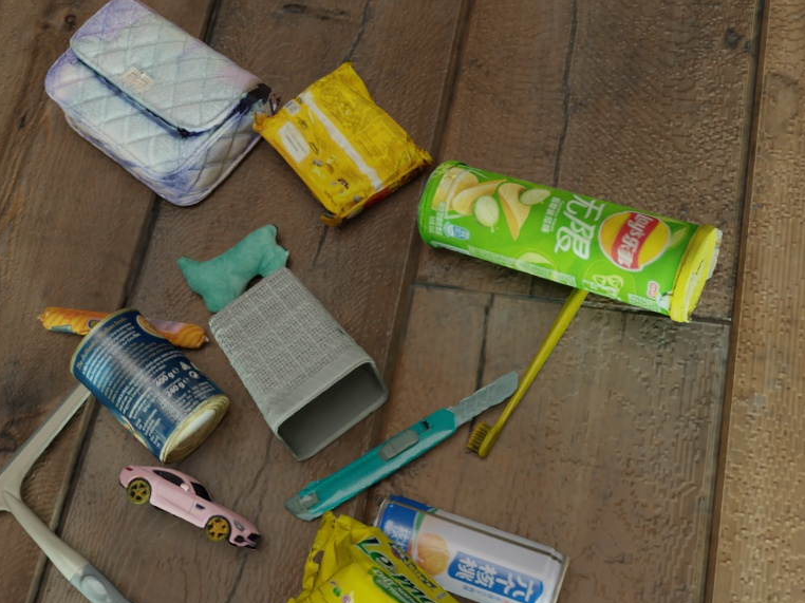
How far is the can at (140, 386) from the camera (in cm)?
77.5
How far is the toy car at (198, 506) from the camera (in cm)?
75.0
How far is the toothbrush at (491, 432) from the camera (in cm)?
75.2
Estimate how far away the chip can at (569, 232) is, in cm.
73.8
